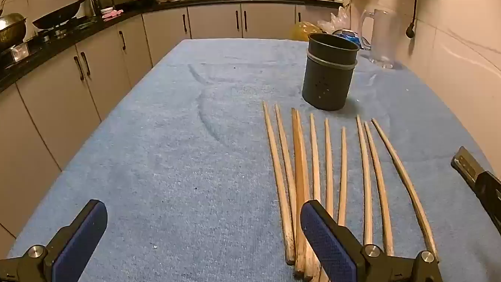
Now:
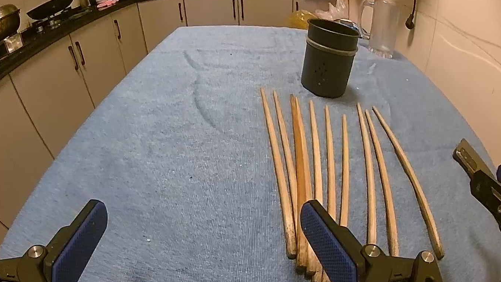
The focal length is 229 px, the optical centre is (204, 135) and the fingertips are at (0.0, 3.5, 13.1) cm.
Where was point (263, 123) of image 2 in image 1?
[265, 137]
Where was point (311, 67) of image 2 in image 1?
[311, 80]
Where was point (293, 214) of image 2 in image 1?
[292, 223]
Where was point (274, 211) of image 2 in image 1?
[274, 221]
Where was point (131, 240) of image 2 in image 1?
[138, 247]
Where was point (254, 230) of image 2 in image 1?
[255, 238]
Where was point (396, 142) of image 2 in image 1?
[394, 153]
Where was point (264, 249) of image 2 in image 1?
[265, 255]
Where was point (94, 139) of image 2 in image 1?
[103, 151]
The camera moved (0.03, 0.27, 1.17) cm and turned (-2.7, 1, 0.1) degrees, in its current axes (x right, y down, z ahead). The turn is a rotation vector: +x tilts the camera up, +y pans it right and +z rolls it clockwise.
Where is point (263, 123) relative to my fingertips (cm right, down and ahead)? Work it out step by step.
Match in image 1: (265, 137)
Lens distortion: small
With the camera's turn undone = (265, 137) rotated by (2.7, -1, -0.1) degrees = (261, 126)
Parallax in y = 126 - 123 = 3 px, too small to triangulate
Depth by eye ≈ 25.7 cm
Right of the camera ≈ 6.8 cm
Down from the camera ≈ -1.3 cm
From the fingertips = (right, down, depth) - fingertips = (6.8, -1.3, 25.7) - (0.0, 3.5, 13.1) = (6.8, -4.8, 12.6) cm
If I closed now, would that point be between the fingertips? no
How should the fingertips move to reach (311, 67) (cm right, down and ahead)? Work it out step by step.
Match in image 1: (311, 80)
Lens distortion: too large to triangulate
Depth by eye ≈ 27.5 cm
Right of the camera ≈ 14.4 cm
Down from the camera ≈ -9.2 cm
From the fingertips = (right, down, depth) - fingertips = (14.4, -9.2, 27.5) - (0.0, 3.5, 13.1) = (14.4, -12.7, 14.4) cm
If I closed now, would that point be between the fingertips? no
